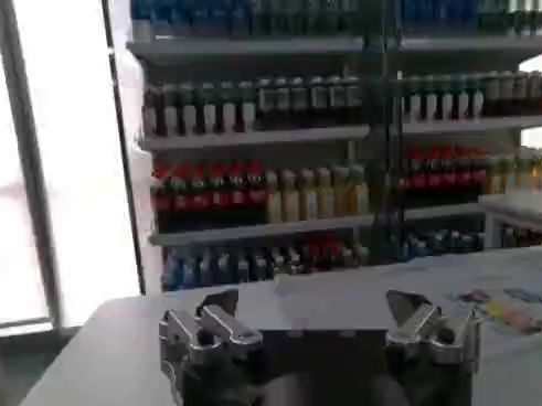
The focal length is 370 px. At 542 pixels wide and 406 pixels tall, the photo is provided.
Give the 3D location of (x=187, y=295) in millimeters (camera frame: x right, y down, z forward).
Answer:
(-150, 166, 664)

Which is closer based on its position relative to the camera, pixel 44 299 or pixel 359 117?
pixel 359 117

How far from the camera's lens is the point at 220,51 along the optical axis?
1378 millimetres

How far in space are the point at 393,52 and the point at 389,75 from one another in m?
0.084

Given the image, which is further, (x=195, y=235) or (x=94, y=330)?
(x=195, y=235)

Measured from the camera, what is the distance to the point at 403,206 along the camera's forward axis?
4.928ft

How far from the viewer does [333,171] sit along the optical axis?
148.8 cm

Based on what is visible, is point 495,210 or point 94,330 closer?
point 94,330

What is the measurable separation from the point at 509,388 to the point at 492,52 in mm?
1620

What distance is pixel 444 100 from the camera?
149.5cm

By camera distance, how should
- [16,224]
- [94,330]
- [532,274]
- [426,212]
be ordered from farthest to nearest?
[16,224] > [426,212] > [532,274] > [94,330]

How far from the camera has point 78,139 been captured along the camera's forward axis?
190.2cm

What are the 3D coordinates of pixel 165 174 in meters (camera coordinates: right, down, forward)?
(-0.416, -0.111, 1.469)

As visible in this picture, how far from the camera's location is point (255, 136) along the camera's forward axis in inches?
54.85

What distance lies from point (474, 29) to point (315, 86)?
76.0 centimetres

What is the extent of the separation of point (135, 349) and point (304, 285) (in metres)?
0.296

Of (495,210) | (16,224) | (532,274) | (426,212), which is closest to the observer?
(532,274)

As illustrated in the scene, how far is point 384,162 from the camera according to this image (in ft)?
4.462

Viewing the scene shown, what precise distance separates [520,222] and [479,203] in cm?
17.7

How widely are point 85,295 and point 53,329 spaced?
249mm

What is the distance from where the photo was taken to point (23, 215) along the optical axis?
1.938 metres

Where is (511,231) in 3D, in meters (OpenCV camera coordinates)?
(1.097, 0.128, 1.586)

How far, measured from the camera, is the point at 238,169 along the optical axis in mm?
1477
